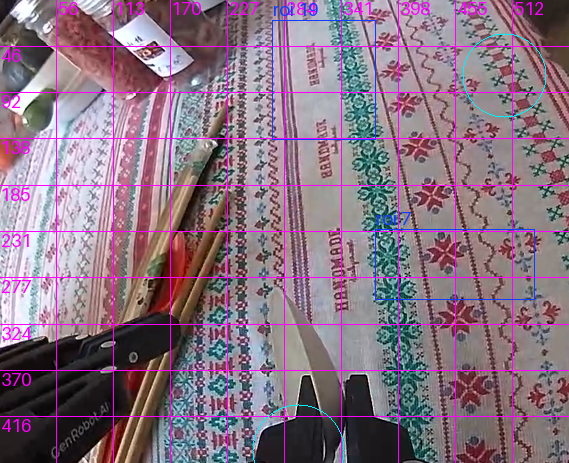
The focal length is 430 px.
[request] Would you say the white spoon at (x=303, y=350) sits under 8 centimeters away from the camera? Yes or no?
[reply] no
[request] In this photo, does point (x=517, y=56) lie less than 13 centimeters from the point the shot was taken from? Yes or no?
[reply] no
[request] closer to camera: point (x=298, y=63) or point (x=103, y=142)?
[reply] point (x=298, y=63)
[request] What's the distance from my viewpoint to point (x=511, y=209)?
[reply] 16.0 centimeters
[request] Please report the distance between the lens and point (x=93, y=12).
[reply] 24.3 centimeters
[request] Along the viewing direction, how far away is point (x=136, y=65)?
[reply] 32.9 centimeters
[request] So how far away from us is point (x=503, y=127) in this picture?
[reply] 17.7 centimeters
